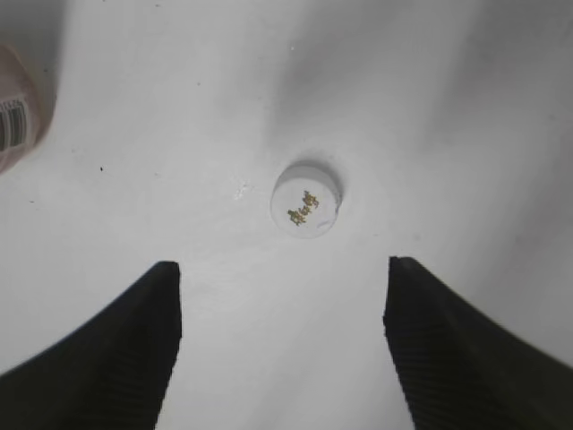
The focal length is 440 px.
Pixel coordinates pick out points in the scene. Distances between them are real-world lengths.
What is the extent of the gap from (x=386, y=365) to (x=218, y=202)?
117 mm

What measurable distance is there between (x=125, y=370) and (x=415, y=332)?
0.060m

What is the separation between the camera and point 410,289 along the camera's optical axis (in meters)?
0.099

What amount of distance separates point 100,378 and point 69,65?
5.83 inches

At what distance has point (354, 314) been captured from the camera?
21.1 cm

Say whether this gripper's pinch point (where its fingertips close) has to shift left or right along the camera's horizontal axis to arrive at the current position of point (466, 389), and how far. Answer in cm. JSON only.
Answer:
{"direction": "right", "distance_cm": 3.1}

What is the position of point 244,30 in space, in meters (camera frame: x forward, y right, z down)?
(0.165, -0.016, -0.063)

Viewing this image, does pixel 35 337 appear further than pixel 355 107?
Yes

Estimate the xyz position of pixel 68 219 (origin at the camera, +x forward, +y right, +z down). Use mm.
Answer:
(211, -105, 10)

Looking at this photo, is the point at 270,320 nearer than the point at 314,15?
No

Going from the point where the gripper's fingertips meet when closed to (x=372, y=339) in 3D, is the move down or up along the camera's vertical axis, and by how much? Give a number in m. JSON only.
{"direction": "down", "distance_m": 0.043}

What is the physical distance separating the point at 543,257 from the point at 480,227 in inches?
1.15

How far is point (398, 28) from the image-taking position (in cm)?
15.7

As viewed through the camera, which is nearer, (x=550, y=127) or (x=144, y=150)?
(x=550, y=127)

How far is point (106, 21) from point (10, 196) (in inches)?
3.93

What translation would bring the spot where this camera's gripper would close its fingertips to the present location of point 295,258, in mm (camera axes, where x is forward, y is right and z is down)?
(82, 4, 2)

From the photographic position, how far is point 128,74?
0.178m

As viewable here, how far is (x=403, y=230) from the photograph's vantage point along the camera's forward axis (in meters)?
0.189

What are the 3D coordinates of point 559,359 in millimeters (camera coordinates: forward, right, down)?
(203, 124, 74)

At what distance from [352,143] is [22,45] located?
0.139 metres

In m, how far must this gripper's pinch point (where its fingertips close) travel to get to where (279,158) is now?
0.076

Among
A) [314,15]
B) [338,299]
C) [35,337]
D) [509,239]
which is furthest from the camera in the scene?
[35,337]

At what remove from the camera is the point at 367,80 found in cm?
16.6

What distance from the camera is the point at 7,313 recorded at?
0.796 ft

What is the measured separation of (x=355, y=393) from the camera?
231 mm

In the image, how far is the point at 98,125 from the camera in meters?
0.189

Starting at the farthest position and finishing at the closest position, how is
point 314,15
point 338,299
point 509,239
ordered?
point 338,299 → point 509,239 → point 314,15
